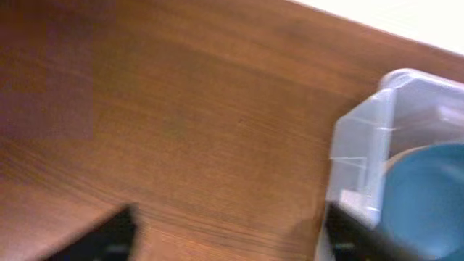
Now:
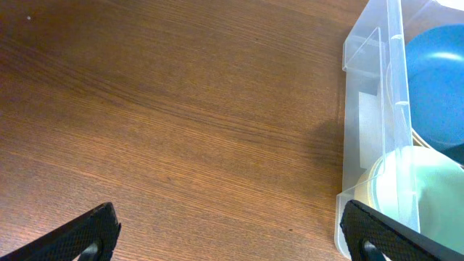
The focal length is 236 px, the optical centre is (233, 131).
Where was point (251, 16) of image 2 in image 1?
[236, 88]
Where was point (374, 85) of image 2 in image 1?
hidden
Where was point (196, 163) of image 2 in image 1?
out of view
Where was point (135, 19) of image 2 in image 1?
[110, 96]
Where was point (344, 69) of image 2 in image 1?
[330, 159]
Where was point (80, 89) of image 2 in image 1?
[56, 186]
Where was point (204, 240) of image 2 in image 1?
out of view
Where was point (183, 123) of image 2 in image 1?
[157, 225]
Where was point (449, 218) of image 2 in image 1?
out of view
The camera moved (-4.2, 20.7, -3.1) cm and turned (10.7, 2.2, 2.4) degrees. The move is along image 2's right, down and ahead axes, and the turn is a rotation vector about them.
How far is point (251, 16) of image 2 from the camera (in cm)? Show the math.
Match in image 1: (236, 88)
Lens distortion: small
Without the rotation = (236, 88) rotated by (-10.7, -2.2, -2.4) degrees = (226, 133)
Shift in y = 133 - 16 = 117 px
Pixels from centre = 133 - 131 = 2 px
Depth = (focal length * move down - pixels from centre * move ahead) / shift = (236 * 20.7 - 2 * (-3.1)) / 117 = (4885.2 - (-6.2)) / 117 = 4891.4 / 117 = 41.8 cm
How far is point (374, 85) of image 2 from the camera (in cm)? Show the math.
Match in image 1: hidden, so can't triangulate
Depth ≈ 28.9 cm
